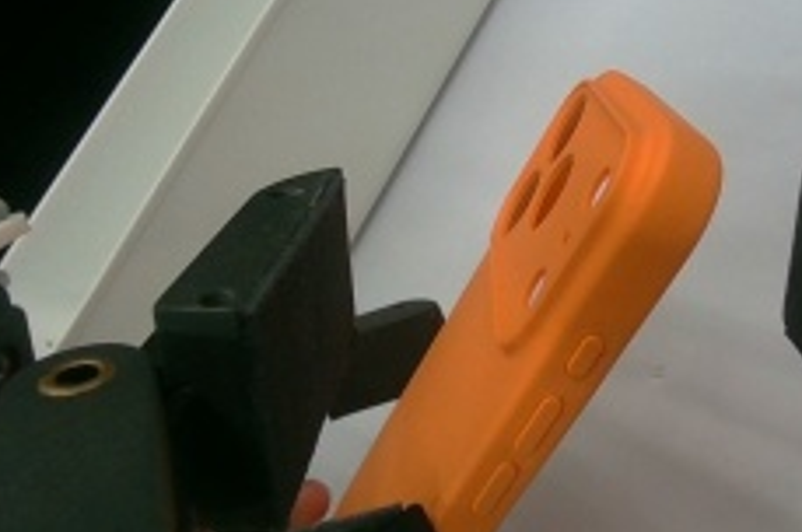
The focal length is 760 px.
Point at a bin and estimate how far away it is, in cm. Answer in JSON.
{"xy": [285, 61], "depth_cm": 30.6}
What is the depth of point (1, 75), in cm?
52.9
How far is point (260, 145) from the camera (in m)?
0.31
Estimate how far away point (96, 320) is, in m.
0.28
